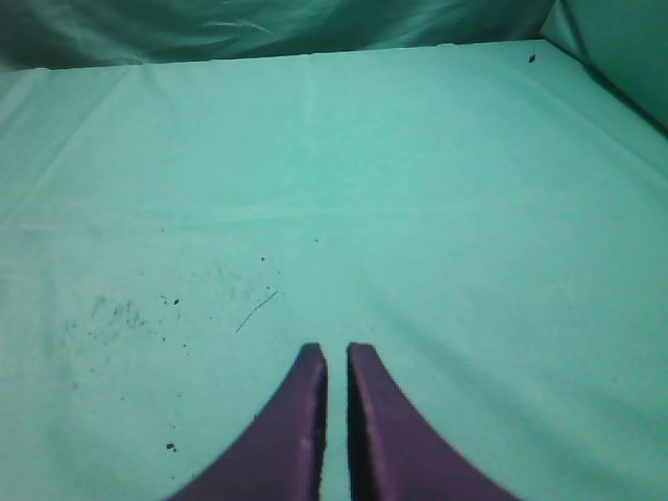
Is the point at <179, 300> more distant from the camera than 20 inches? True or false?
false
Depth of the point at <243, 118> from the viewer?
approx. 511 millimeters
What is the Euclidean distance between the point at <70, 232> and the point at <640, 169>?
approx. 423 millimeters
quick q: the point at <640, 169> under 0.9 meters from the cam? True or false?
true
